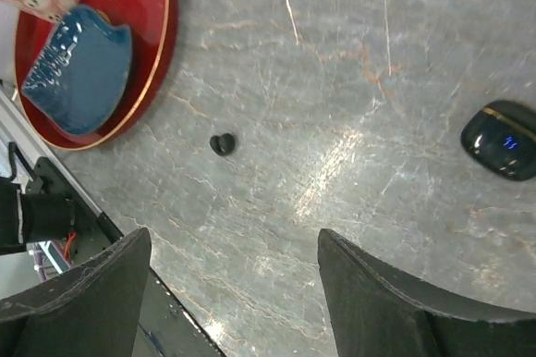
<question>How far to the side of the end effector does the red plate at 143,66 lie? Measure in centimetres.</question>
<answer>10.7 left</answer>
